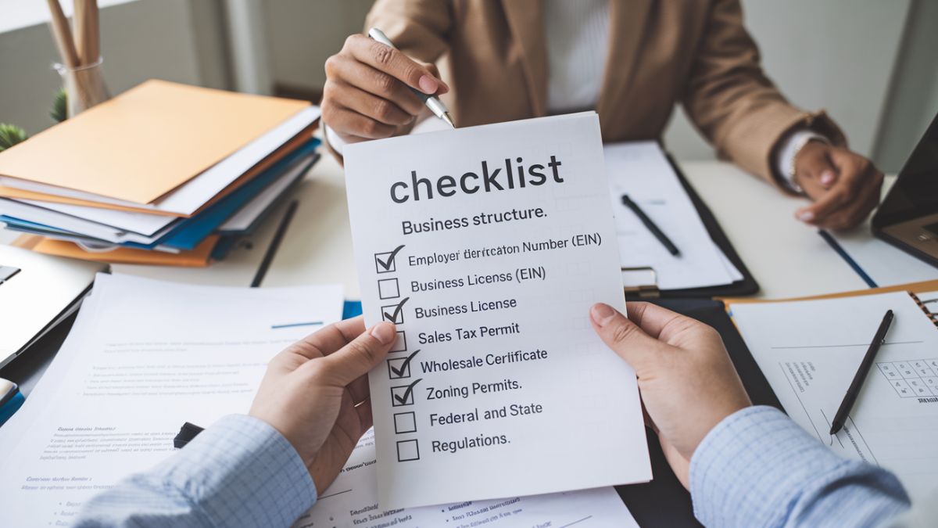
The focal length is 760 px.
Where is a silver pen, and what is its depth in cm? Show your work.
Pixel: (423, 97)
Edges: (371, 28), (454, 127)
Apparent span = √((454 - 371)² + (127 - 28)²) = 129 px
Actual span ≈ 12.0 cm
Distance = focal length × actual span / apparent span = 760 × 12.0 / 129 = 70.7 cm
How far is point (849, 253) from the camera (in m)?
0.86
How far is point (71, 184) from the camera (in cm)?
77.9
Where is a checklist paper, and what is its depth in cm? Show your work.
Pixel: (494, 313)
Edges: (469, 130), (517, 493)
Apparent span = √((517 - 469)² + (493 - 130)²) = 366 px
Actual span ≈ 28.7 cm
Distance = focal length × actual span / apparent span = 760 × 28.7 / 366 = 59.6 cm
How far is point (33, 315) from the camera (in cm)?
73.3
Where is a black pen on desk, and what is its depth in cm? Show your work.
Pixel: (861, 374)
Edges: (832, 434), (891, 310)
Apparent span = √((891 - 832)² + (434 - 310)²) = 137 px
Actual span ≈ 11.8 cm
Distance = focal length × actual span / apparent span = 760 × 11.8 / 137 = 65.5 cm
